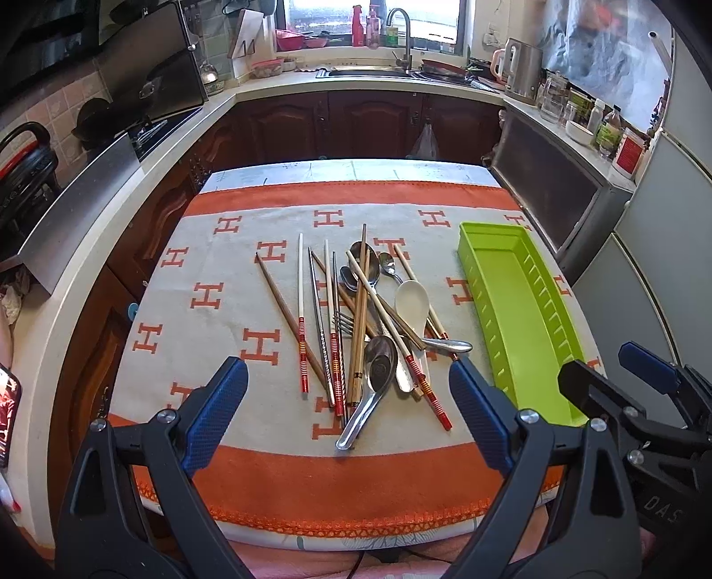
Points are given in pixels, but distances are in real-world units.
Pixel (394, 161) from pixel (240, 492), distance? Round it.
~64 centimetres
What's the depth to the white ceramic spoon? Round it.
~31 centimetres
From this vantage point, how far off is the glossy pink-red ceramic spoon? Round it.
I don't see any glossy pink-red ceramic spoon in this image.
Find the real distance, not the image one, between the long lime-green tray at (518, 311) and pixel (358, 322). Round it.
~22 centimetres
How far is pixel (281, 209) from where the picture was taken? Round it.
~45 centimetres
